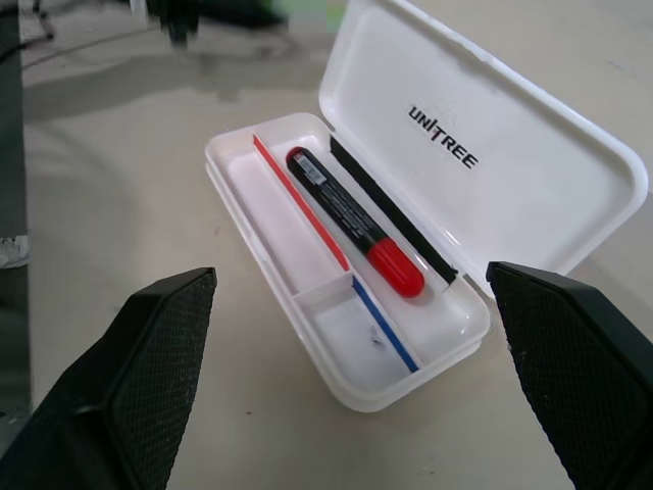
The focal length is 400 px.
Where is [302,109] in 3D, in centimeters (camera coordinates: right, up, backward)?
(-1.5, 10.5, -31.2)

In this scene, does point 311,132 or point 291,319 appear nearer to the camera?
point 291,319

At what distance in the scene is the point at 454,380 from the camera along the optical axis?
0.620 ft

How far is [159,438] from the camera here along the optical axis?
0.07 meters

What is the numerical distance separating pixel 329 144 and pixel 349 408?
6.70 inches

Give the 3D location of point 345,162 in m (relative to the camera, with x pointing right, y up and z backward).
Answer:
(0.015, 0.053, -0.264)

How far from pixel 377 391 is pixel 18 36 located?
0.43 m

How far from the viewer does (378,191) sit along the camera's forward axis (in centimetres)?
24.4

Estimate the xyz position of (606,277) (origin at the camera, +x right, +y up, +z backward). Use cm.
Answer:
(16.6, -1.9, -23.1)

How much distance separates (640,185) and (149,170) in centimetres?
26.1

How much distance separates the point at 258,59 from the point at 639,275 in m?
0.33

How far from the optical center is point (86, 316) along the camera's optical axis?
0.20 m

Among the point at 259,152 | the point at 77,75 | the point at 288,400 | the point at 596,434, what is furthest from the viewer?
the point at 77,75

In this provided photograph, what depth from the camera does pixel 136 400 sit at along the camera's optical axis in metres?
0.06

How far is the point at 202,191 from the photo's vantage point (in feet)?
0.84

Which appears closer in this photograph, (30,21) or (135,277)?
(135,277)

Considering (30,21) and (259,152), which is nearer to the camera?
(259,152)

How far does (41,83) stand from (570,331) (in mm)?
397

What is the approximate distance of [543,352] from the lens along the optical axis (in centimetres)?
7.8

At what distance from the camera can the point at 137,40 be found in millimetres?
363

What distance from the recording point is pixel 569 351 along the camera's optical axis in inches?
2.77

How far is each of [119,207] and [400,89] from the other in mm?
182

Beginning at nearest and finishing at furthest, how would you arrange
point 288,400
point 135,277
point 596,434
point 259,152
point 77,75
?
1. point 596,434
2. point 288,400
3. point 135,277
4. point 259,152
5. point 77,75
